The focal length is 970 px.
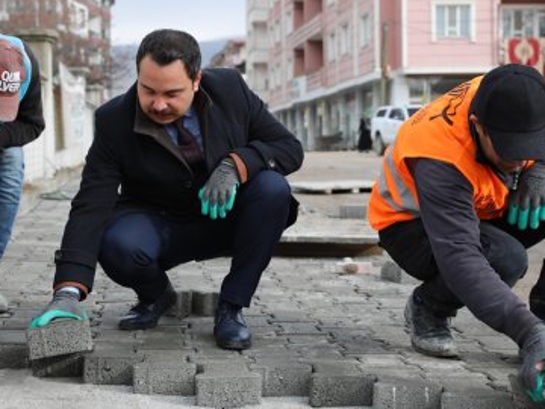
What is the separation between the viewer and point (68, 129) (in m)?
17.4

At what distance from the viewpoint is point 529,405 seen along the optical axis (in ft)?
10.2

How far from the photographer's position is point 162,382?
327cm

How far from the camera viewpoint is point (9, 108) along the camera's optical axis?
4006 mm

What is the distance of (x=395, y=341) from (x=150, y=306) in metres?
1.04

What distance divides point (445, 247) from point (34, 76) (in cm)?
210

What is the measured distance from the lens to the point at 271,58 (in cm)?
6809

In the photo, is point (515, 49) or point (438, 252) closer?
point (438, 252)

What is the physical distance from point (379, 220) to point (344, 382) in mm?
862

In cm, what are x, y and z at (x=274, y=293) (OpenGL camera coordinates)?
(1, -47, -518)

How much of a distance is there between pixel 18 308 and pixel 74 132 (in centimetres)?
1469

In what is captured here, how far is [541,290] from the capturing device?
3.85 meters

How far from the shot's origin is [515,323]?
305 centimetres

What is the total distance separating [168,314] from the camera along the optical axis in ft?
14.5

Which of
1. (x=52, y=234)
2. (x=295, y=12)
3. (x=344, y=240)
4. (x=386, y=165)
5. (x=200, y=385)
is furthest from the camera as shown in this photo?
(x=295, y=12)

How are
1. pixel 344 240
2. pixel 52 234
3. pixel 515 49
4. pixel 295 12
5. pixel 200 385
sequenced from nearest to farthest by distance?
1. pixel 200 385
2. pixel 344 240
3. pixel 52 234
4. pixel 515 49
5. pixel 295 12

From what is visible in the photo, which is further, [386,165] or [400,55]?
[400,55]

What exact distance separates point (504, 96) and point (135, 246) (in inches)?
59.8

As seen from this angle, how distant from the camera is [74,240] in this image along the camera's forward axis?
3518 mm

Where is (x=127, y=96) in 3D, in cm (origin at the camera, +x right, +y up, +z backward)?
(-57, 42, -380)

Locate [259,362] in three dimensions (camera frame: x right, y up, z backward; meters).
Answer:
(-0.05, -0.56, -3.43)

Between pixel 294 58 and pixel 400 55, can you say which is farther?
pixel 294 58

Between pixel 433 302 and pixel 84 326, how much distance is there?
1327 mm
